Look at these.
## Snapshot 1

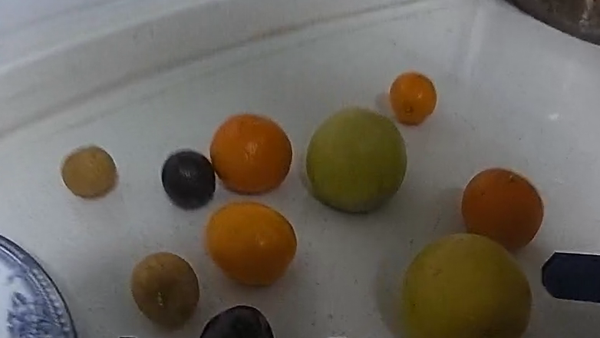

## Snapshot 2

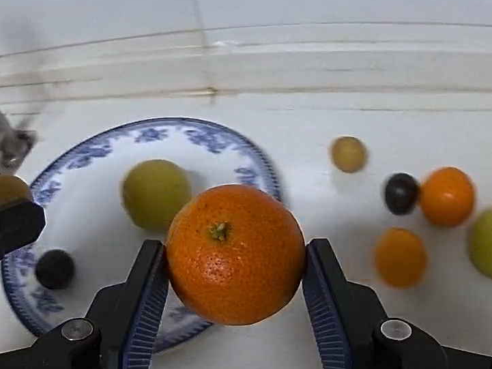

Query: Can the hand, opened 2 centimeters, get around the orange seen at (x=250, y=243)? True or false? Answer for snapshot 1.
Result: False
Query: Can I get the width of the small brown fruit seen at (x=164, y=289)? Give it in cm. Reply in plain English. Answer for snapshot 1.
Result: I'd estimate 2.8 centimeters.
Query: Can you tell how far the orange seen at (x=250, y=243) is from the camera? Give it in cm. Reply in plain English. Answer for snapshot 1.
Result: I'd estimate 18.1 centimeters.
